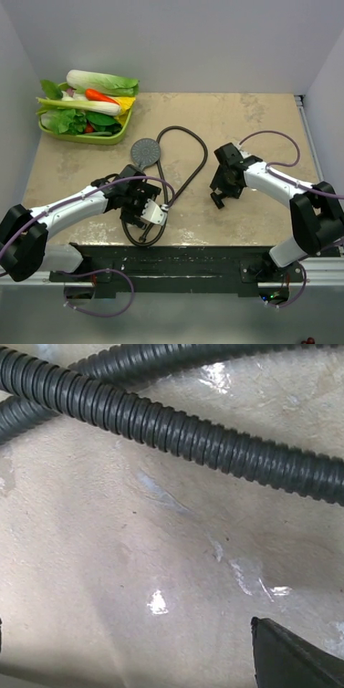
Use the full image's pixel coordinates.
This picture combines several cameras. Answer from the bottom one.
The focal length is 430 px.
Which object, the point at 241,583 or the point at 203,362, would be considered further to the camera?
the point at 241,583

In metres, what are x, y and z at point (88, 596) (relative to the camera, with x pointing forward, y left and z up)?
(0.191, 0.038, -0.036)

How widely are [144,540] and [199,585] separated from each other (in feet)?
0.094

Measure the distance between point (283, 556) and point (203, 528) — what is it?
0.031 m

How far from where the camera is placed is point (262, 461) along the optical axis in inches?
5.12

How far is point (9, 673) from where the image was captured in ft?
0.741

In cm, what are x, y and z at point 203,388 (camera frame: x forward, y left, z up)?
(14.7, -1.0, 4.2)

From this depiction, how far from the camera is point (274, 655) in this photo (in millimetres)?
122

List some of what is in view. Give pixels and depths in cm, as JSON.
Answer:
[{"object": "ribbed hose", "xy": [230, 440], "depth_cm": 13.1}]

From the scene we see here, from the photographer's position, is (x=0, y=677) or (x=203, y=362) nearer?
(x=203, y=362)

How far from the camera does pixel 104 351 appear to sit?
0.472ft

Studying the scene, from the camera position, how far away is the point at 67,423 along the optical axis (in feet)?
0.542

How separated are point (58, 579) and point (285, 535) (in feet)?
0.333

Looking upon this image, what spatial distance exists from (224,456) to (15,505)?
0.100 m

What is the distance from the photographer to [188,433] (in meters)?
0.132

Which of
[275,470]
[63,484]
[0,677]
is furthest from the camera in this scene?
[0,677]

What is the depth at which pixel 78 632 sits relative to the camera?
0.657 ft

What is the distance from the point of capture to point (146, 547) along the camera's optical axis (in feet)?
0.570
